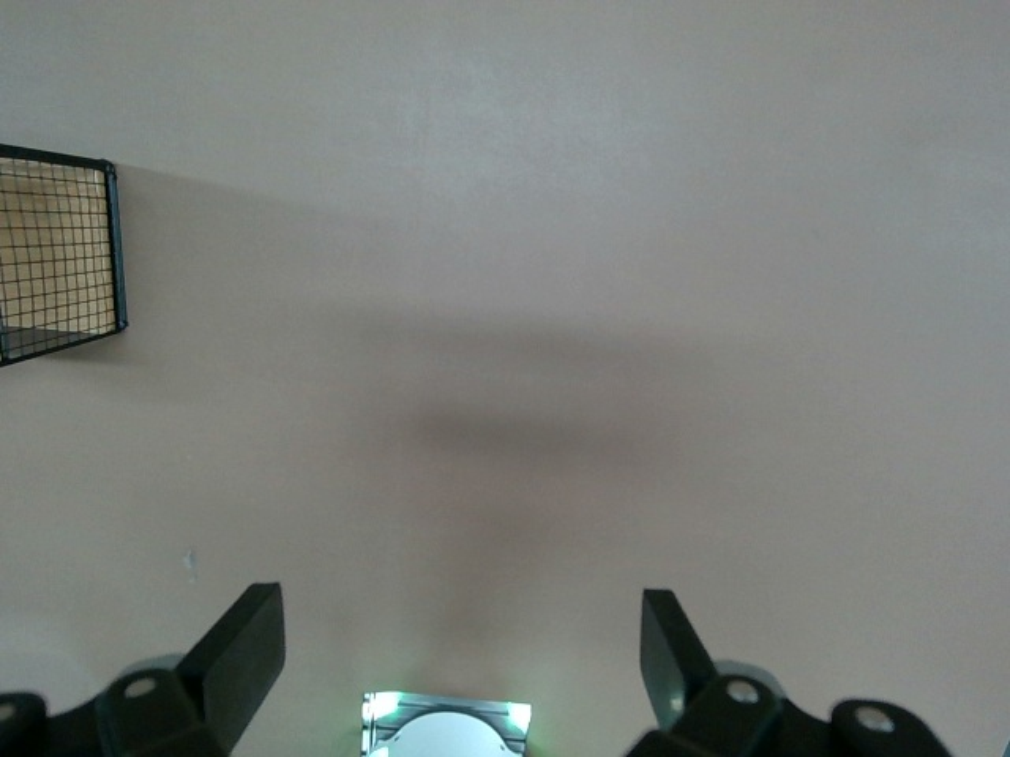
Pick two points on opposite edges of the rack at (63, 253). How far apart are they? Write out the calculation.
Actual size ≈ 16.0 cm
Edges: (63, 155), (63, 349)
Size in the image = 349 - 155 = 194 px
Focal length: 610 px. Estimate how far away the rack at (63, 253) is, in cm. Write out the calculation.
Depth = focal length × actual size / size in the image = 610 × 16.0 / 194 = 50.3 cm
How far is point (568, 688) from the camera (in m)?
0.707
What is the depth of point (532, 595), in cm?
67.4
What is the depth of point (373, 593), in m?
0.674
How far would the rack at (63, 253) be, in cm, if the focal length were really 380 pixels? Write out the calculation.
Depth = focal length × actual size / size in the image = 380 × 16.0 / 194 = 31.3 cm
